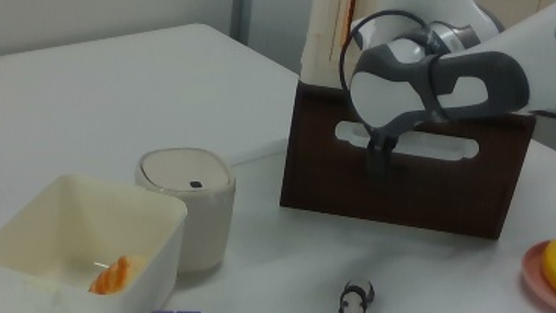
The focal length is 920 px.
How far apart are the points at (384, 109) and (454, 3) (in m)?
0.141
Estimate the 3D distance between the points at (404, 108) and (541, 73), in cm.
17.4
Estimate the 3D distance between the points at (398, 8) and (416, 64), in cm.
13.0
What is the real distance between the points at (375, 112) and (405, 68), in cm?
7.1
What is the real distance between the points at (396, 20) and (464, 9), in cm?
7.9
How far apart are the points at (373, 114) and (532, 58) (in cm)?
21.5
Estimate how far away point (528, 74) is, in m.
0.822
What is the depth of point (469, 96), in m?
0.875
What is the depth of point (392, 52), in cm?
98.2
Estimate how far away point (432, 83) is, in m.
0.908
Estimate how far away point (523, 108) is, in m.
0.846
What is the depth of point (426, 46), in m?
0.984
